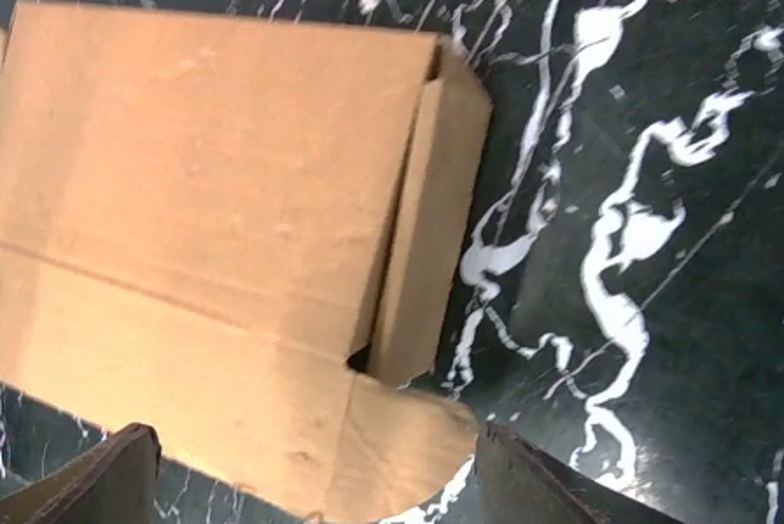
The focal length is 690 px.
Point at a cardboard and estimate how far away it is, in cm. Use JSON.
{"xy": [221, 202], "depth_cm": 21.1}
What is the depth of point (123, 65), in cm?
23.0
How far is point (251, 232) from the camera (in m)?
0.206
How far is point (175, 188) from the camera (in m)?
0.220
